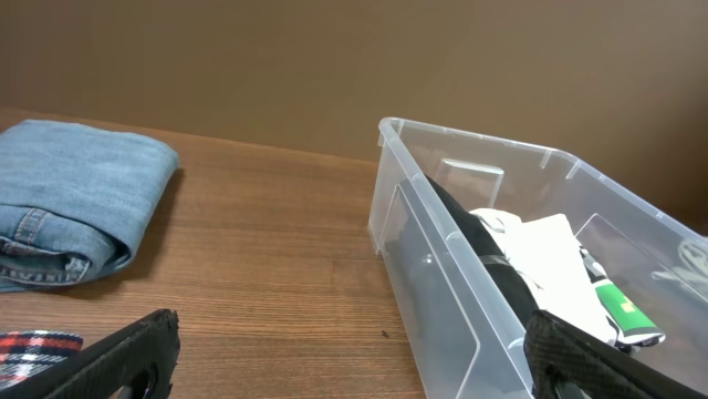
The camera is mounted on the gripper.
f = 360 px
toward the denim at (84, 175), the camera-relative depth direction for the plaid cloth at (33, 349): farther
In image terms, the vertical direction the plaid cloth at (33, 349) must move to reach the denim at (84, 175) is up.
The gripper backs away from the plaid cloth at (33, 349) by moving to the right.
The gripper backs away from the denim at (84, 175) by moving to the right.
